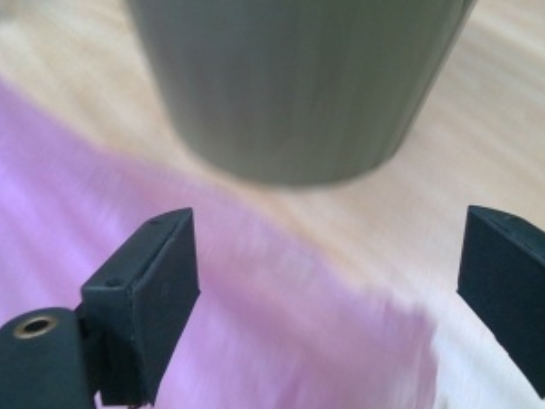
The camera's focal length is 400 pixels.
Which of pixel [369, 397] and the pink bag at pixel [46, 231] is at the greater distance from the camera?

the pink bag at pixel [46, 231]

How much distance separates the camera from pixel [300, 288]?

186 mm

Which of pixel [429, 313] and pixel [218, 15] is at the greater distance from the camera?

pixel [429, 313]

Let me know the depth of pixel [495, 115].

260 mm

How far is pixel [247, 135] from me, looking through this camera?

191 mm

